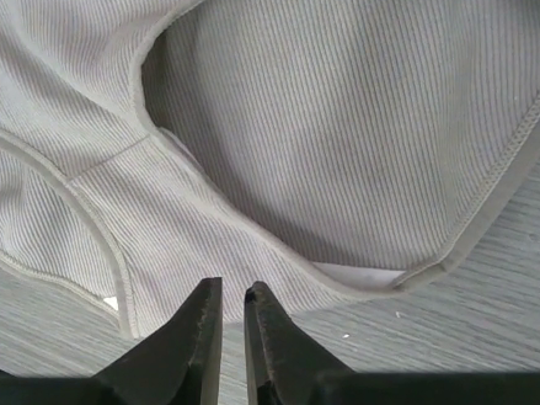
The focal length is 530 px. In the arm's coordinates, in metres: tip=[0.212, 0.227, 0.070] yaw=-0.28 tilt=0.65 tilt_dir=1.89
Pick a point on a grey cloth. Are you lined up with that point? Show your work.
Grey cloth: at (357, 72)
Where the gripper would land if it went straight down: (294, 226)
Offset right in the image ≈ 0.020 m
Offset up in the image ≈ 0.056 m
Image right, in the arm's axes = (cos(yaw), sin(yaw)) = (cos(-0.28), sin(-0.28)) = (0.961, -0.276)
Image up, in the arm's axes = (-sin(yaw), cos(yaw)) = (0.276, 0.961)
Move = offset right × image right + offset up × image up = 0.020 × (0.961, -0.276) + 0.056 × (0.276, 0.961) = (0.035, 0.048) m
Goal = tip + move = (0.212, 0.227) + (0.035, 0.048) = (0.247, 0.275) m
Length of the move = √(0.035² + 0.048²) = 0.059 m
Lined up (within 0.02 m)? 0.059 ≥ 0.02, so no
